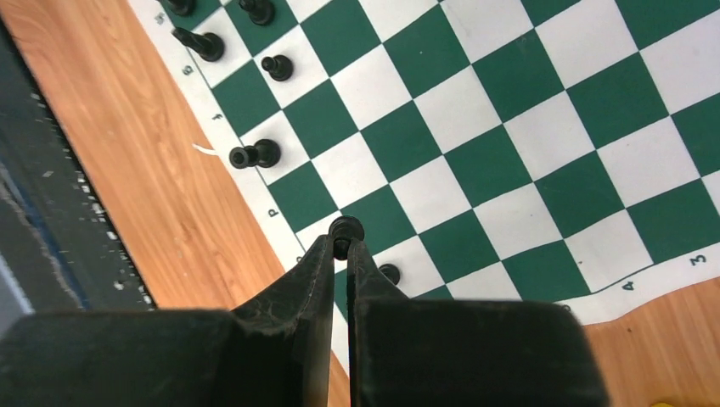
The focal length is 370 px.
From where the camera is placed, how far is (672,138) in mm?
189

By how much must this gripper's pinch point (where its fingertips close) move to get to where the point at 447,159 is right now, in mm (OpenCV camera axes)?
(60, -43, 67)

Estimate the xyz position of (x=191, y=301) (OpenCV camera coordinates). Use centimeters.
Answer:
(-12.8, 7.8, 28.2)

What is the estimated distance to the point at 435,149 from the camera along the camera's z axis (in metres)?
0.217

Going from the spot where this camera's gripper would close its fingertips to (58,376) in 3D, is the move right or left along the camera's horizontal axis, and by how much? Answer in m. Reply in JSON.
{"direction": "left", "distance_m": 0.019}

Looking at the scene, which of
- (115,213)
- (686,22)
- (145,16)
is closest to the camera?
(686,22)

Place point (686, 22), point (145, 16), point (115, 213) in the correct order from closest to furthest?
point (686, 22) < point (145, 16) < point (115, 213)

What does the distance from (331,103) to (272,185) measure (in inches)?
2.66

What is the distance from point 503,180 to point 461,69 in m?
0.067

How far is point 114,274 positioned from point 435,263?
257mm

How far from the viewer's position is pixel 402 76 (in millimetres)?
213

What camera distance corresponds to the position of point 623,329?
0.705 feet

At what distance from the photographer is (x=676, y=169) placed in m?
0.191

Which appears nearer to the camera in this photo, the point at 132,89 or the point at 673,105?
the point at 673,105

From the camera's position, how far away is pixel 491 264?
0.733ft

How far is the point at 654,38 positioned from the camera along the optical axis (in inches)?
7.16

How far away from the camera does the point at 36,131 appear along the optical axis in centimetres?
28.3

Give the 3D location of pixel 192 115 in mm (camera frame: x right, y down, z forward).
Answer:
(-113, -59, 250)

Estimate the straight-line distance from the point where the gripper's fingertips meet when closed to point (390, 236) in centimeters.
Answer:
9.0

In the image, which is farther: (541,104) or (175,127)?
(175,127)

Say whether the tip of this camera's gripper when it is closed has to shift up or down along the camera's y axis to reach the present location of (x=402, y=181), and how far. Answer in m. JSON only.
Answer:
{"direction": "up", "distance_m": 0.030}

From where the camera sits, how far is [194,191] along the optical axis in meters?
0.262

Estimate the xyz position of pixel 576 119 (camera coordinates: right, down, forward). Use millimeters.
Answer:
(120, -44, 197)

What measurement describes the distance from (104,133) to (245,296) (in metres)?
0.161

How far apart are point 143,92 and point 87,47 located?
0.177ft

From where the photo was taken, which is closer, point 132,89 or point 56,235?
point 132,89

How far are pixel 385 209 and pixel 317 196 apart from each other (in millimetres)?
46
